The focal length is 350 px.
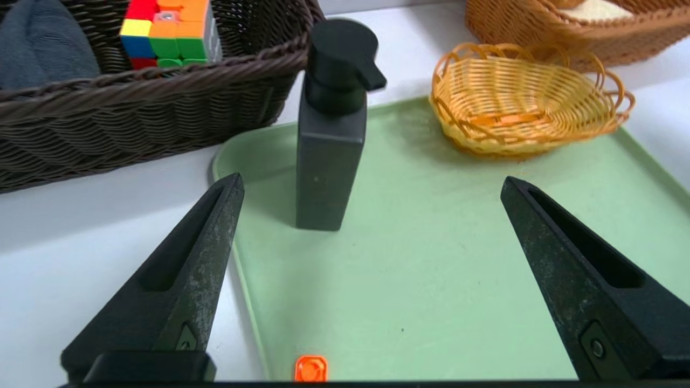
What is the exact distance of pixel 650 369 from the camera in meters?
0.063

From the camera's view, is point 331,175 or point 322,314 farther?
point 322,314

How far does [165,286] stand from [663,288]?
0.109 meters

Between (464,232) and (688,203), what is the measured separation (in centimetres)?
21.7

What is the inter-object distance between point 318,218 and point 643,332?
0.610 ft

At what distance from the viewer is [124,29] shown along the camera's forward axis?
0.791 ft

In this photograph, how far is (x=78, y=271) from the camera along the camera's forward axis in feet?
0.728

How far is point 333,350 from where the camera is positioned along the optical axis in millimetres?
212

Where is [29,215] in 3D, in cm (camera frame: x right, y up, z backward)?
(-21.8, -1.4, -23.9)

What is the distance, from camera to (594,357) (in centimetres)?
7.8

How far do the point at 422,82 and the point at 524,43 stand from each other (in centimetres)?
10.2

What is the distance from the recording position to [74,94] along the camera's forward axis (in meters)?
0.169

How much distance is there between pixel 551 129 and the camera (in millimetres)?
316

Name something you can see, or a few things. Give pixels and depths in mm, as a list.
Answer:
- grey cloth [46,48]: 237 mm
- puzzle cube [170,32]: 246 mm
- bottle [330,156]: 177 mm

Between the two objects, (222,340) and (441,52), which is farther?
(441,52)

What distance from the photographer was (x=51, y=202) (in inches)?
9.68

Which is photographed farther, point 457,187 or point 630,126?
point 630,126

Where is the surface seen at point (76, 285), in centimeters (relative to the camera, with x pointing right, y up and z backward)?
(-16.9, -5.7, -21.7)
